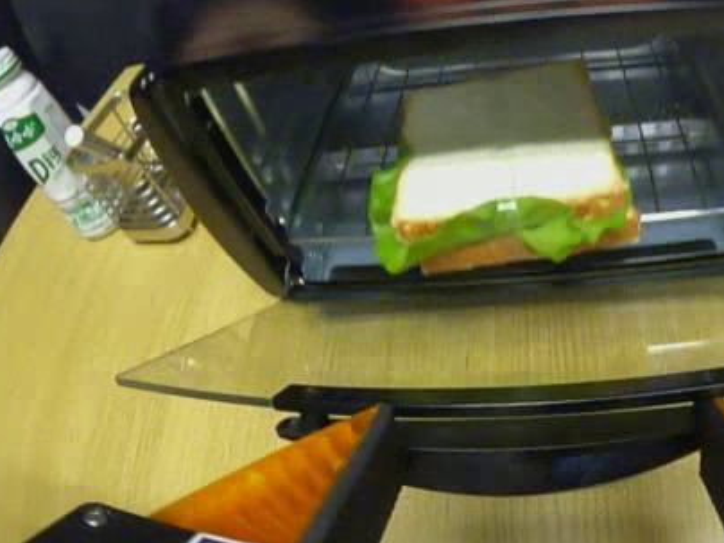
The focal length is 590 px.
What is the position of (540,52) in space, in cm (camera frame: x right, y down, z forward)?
(5.7, -8.4, 17.6)

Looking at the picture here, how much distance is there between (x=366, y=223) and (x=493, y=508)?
0.195m

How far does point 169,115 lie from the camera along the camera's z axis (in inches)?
9.09

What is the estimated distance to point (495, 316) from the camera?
12.73 inches

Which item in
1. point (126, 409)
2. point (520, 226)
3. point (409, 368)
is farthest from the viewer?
point (126, 409)

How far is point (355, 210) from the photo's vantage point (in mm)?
357

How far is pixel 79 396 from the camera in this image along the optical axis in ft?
1.272

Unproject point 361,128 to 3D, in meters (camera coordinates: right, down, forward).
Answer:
(-0.003, -0.104, 0.369)

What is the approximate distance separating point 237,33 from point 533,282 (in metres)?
0.199

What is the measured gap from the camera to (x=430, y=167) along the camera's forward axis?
0.253 m

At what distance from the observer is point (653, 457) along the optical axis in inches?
5.40

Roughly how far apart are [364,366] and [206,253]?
164mm

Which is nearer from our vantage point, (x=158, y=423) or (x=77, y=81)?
(x=158, y=423)

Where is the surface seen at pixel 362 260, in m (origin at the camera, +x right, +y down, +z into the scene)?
(0.000, -0.007, 0.327)

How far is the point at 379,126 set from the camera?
36.9 cm

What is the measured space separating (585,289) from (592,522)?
149mm

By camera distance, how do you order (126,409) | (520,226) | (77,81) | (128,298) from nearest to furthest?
(520,226) < (126,409) < (128,298) < (77,81)

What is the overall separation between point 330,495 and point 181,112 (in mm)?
183

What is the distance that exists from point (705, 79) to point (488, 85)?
0.131 meters

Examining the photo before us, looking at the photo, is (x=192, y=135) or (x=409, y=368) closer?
(x=192, y=135)

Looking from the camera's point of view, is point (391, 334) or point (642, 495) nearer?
point (642, 495)

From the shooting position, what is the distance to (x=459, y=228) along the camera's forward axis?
0.759ft

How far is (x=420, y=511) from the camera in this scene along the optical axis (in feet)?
0.892
